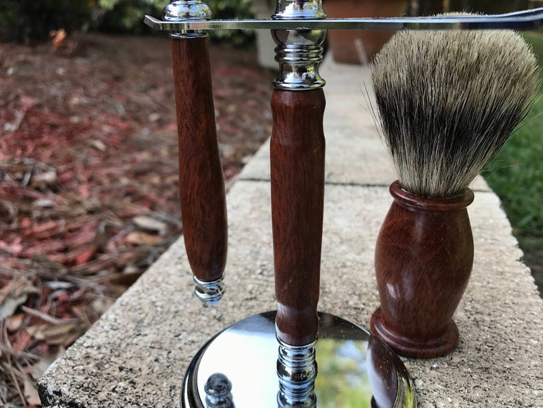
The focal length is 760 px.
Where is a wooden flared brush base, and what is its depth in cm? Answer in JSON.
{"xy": [412, 344], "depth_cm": 28.1}
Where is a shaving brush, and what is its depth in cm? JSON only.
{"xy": [440, 170], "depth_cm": 25.1}
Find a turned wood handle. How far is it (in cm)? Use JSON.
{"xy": [297, 210], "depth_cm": 22.9}
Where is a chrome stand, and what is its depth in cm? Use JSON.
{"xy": [257, 371], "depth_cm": 27.3}
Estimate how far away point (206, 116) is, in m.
0.259
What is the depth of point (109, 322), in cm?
31.3
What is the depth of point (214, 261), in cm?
27.5
